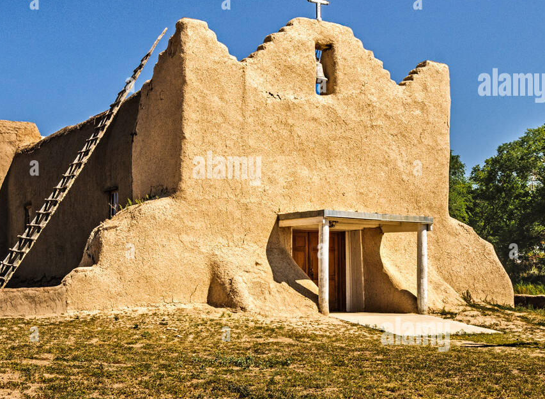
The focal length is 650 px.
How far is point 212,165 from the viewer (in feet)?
42.6

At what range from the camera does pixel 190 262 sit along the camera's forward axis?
1241 cm

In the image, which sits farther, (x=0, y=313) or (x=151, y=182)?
(x=151, y=182)

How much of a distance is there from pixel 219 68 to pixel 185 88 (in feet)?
3.04

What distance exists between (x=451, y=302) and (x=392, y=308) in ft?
4.33

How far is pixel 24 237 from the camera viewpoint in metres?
14.2

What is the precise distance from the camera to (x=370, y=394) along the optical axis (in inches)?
224

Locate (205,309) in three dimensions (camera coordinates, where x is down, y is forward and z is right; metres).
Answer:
(2.05, 11.95, -1.25)

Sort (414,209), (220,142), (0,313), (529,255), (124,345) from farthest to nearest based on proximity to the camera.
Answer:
(529,255) → (414,209) → (220,142) → (0,313) → (124,345)

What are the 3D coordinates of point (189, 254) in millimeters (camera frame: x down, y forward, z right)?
(1061, 12419, -1605)

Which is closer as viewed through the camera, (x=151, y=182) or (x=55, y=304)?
(x=55, y=304)

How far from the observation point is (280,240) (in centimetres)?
1370

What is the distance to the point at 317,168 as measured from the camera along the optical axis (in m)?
14.2

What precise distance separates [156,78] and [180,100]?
1.35 metres

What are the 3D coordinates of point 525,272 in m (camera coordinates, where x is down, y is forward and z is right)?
(4.26, 39.02, 14.75)

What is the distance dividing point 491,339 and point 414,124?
6.79 m

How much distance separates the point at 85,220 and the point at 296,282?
6.03 meters

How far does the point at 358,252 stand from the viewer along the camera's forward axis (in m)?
15.1

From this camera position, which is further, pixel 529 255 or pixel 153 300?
pixel 529 255

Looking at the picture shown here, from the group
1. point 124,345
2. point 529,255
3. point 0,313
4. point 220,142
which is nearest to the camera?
point 124,345

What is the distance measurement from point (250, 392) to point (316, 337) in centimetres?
437

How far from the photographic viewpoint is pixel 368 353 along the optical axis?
8224 mm

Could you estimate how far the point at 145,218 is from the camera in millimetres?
11972
